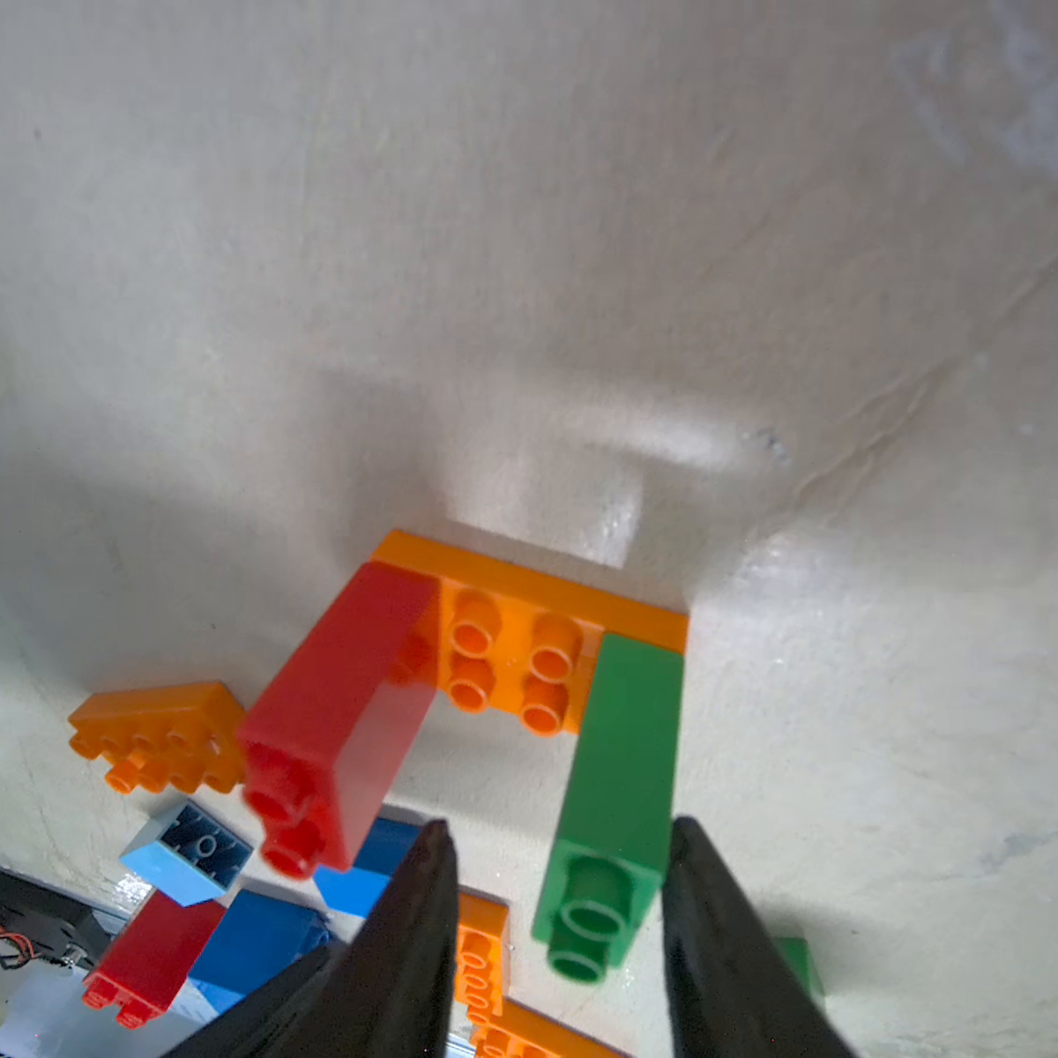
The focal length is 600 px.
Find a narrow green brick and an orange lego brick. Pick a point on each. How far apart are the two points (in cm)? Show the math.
Narrow green brick: pixel (607, 865), depth: about 8.5 cm
Orange lego brick: pixel (160, 733), depth: about 17.6 cm
Gap in the image plane: about 12.6 cm
Depth gap = 17.6 - 8.5 = 9.1 cm
Total distance = sqrt(gap in the image plane^2 + depth gap^2) = sqrt(12.6^2 + 9.1^2) = 15.5 cm
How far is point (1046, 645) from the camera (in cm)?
10.2
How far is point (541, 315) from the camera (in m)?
0.09
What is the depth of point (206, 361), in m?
0.12
